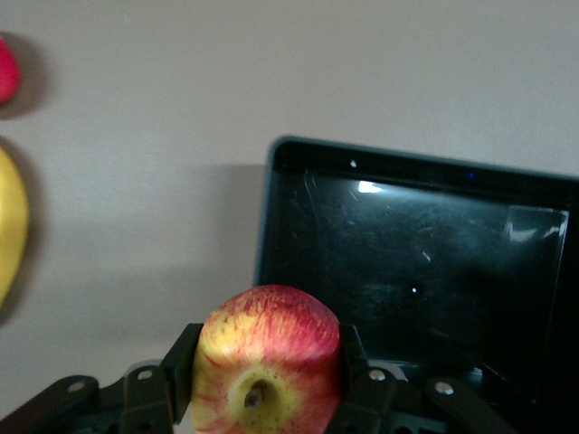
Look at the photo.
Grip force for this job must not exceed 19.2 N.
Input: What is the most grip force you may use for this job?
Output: 19.2 N
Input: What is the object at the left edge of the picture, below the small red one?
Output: It looks like a yellow banana, only partly in view.
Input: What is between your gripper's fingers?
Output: a red and yellow apple
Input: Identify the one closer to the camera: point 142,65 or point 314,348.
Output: Point 314,348.
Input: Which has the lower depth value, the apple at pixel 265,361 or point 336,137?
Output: The apple at pixel 265,361.
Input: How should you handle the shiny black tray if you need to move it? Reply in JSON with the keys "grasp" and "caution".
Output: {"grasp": "pinch the raised rim", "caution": "keep it level and avoid scraping the glossy surface"}
